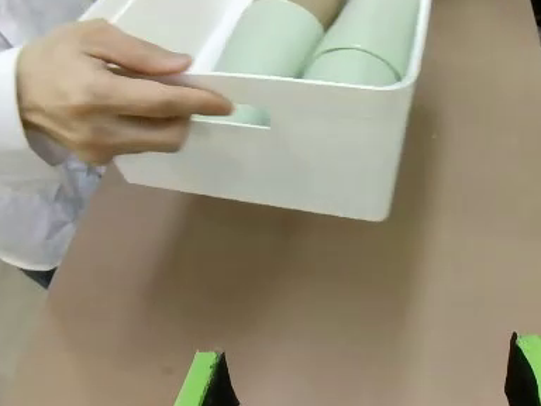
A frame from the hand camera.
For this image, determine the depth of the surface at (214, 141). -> From where the picture was taken, the surface at (214, 141) is about 13.9 inches away.
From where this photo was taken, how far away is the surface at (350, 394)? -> Relative to the camera, the surface at (350, 394) sits at a depth of 18.0 inches.
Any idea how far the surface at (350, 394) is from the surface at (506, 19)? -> Going straight from the surface at (350, 394) to the surface at (506, 19) covers 26.0 inches.
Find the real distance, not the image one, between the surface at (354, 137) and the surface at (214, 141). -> A string stretched from the surface at (354, 137) to the surface at (214, 141) would measure 3.9 inches.
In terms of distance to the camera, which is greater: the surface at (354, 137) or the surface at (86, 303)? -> Of the surface at (354, 137) and the surface at (86, 303), the one sitting further away is the surface at (86, 303).
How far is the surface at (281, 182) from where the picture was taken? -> In camera coordinates, the surface at (281, 182) has a depth of 14.5 inches.
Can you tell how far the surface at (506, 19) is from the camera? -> The surface at (506, 19) sits 29.9 inches from the camera.
